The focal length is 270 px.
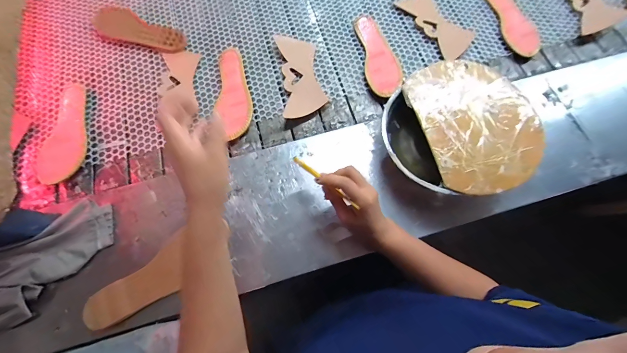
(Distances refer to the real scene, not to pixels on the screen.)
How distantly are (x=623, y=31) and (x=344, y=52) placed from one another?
0.645 metres

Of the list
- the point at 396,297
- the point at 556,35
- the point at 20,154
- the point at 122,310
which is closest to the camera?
the point at 396,297

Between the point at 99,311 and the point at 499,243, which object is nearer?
the point at 99,311

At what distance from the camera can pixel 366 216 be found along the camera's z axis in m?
0.377

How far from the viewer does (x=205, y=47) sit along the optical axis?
0.630 meters

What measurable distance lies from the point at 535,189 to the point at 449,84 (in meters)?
0.237

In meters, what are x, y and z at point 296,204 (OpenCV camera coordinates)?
(-0.029, 0.049, 0.476)

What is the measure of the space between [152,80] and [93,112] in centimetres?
13.6

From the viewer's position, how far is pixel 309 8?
0.665 meters

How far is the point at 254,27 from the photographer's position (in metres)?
0.651

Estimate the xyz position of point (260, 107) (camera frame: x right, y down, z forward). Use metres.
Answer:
(-0.113, -0.147, 0.575)

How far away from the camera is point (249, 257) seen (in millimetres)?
446

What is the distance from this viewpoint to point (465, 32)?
63.0cm

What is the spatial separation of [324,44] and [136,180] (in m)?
0.497

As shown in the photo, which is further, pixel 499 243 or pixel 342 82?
pixel 499 243

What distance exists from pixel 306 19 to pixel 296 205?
0.464m

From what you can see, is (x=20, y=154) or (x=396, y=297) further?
(x=20, y=154)

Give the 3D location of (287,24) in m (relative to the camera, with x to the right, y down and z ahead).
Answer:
(-0.063, -0.364, 0.651)

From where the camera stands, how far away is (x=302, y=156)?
51.0 centimetres

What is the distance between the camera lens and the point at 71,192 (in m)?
0.518

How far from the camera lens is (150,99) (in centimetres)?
58.2

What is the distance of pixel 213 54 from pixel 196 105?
13.9 cm

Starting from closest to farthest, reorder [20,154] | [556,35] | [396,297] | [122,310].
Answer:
[396,297]
[122,310]
[20,154]
[556,35]
